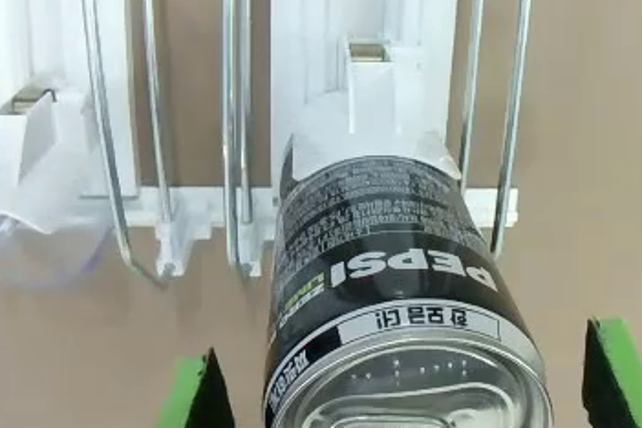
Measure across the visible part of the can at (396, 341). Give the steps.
Real span ≈ 5.0 cm
Opposite edges: (268, 363), (522, 321)
Apparent span = √((522 − 268)² + (363 − 321)²) = 257 px
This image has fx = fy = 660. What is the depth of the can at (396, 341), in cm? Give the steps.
Distance = focal length × real span ÷ apparent span = 660 × 5.0 ÷ 257 = 12.8 cm
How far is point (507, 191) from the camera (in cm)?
26.4
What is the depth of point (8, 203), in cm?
17.4
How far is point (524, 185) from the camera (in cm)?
26.8
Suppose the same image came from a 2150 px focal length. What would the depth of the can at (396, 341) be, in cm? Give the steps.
Distance = focal length × real span ÷ apparent span = 2150 × 5.0 ÷ 257 = 41.8 cm
